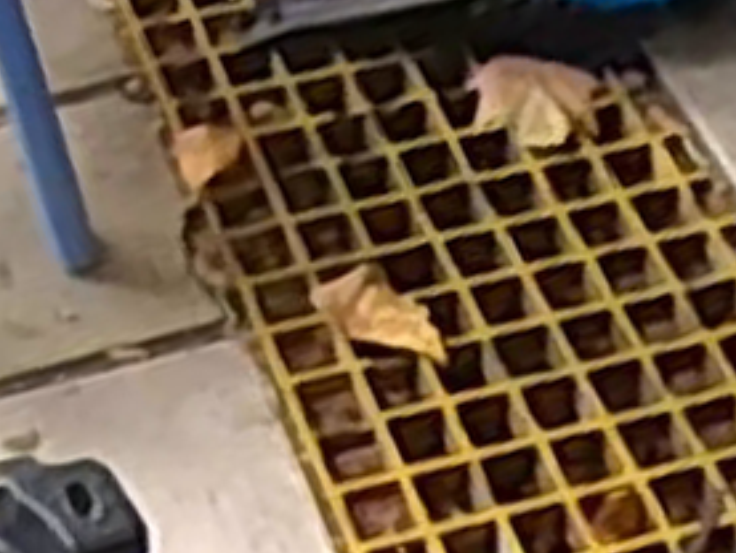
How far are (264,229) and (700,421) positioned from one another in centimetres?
27.0

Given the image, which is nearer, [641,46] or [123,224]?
[123,224]

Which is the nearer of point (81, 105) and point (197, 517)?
point (197, 517)

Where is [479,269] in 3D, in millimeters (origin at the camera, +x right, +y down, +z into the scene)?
(64, -4, 1231)

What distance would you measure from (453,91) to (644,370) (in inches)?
9.61

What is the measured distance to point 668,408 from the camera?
3.838 ft

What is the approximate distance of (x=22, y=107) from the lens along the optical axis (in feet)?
3.791

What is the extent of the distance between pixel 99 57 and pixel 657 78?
0.352 meters

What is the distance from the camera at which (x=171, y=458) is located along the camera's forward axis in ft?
3.704

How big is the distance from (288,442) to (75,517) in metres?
0.314

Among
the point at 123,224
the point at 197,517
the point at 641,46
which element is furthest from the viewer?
the point at 641,46

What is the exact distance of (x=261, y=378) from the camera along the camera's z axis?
3.813 feet

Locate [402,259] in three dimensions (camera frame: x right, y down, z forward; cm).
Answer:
(2.0, -1.0, 123.0)

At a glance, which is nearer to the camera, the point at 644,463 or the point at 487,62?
the point at 644,463

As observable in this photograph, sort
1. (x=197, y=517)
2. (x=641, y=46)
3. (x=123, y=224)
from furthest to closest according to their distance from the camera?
(x=641, y=46) > (x=123, y=224) > (x=197, y=517)

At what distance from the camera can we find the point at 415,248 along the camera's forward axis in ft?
4.059

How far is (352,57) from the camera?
1.349 meters

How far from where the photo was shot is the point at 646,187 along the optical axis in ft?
4.162

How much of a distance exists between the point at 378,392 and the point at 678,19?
1.265 ft

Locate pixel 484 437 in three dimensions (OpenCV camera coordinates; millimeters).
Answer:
(62, 86, 1147)

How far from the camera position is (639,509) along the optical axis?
1.124m

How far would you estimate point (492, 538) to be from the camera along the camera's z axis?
1097 millimetres

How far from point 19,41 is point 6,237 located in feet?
0.446
